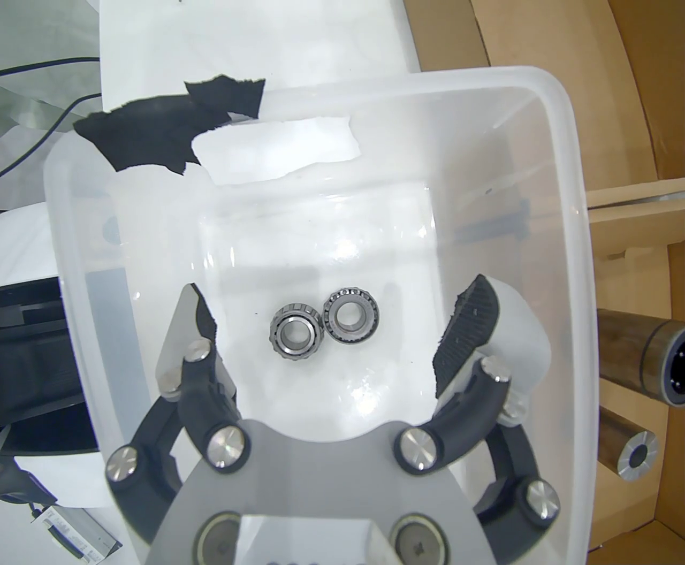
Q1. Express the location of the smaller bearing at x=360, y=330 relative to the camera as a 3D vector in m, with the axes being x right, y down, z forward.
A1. (0.016, 0.039, 0.171)

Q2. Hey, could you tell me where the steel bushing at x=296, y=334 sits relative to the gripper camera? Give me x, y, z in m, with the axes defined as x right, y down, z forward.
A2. (-0.027, 0.043, 0.174)

